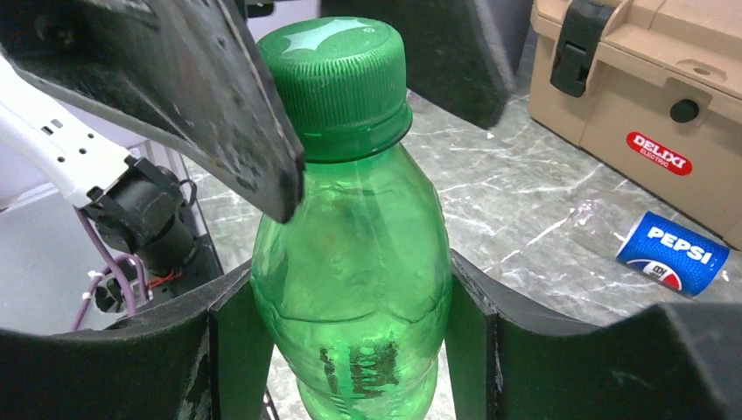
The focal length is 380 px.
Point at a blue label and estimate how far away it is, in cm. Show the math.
Location: (681, 258)
Endpoints: (659, 282), (686, 229)
Apparent size = sqrt((686 - 659)^2 + (282 - 229)^2) = 59 px
True size: about 6.0 cm
Depth = focal length * true size / apparent size = 380 * 6.0 / 59 = 38.6 cm
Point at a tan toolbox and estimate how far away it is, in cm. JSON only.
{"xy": [637, 85], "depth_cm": 42.0}
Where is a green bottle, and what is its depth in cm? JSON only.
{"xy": [351, 264], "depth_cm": 9.1}
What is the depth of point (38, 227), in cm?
56.2
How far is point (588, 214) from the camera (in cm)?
46.8
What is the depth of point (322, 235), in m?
0.090
